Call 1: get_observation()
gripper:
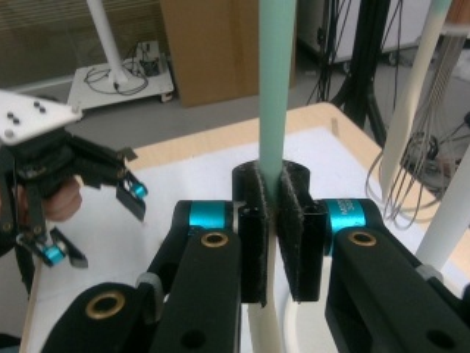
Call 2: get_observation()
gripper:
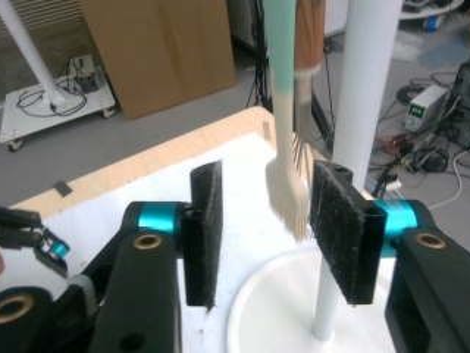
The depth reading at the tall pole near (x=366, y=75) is 13 cm.
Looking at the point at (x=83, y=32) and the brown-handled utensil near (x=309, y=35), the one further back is the point at (x=83, y=32).
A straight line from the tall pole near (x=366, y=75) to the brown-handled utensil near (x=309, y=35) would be 4 cm long.
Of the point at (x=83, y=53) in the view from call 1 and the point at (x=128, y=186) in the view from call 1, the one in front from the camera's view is the point at (x=128, y=186) in the view from call 1.
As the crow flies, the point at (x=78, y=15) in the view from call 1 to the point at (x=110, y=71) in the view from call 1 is 41 cm.
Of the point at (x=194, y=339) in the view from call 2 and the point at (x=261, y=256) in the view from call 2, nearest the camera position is the point at (x=194, y=339) in the view from call 2.
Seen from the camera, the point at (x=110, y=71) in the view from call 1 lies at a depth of 225 cm.
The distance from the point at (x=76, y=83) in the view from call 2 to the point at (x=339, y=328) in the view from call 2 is 217 cm.
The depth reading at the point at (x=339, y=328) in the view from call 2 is 34 cm.
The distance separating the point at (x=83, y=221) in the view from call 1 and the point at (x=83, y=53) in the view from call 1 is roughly 223 cm.
